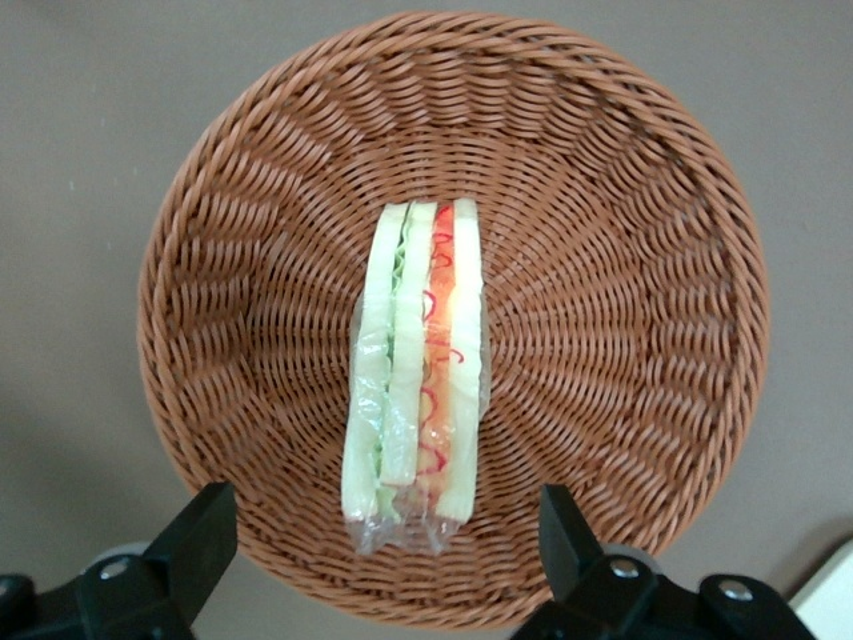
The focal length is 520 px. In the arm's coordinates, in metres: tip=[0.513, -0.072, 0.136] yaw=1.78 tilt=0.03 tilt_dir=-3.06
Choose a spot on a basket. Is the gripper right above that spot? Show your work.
Basket: at (265, 200)
Going straight down, the gripper lands at: (394, 471)
Gap right in the picture ≈ -0.068 m
Gap up in the picture ≈ 0.102 m
Picture right, in the arm's axes = (cos(yaw), sin(yaw)) = (cos(1.78), sin(1.78)) = (-0.208, 0.978)
Picture up, in the arm's axes = (-sin(yaw), cos(yaw)) = (-0.978, -0.208)
Move = gap right × picture right + gap up × picture up = -0.068 × (-0.208, 0.978) + 0.102 × (-0.978, -0.208) = (-0.086, -0.088) m
New position = tip + move = (0.513, -0.072) + (-0.086, -0.088) = (0.427, -0.160) m
Length of the move = √((-0.086)² + (-0.088)²) = 0.123 m
Lined up (within 0.02 m)? 0.123 ≥ 0.02, so no
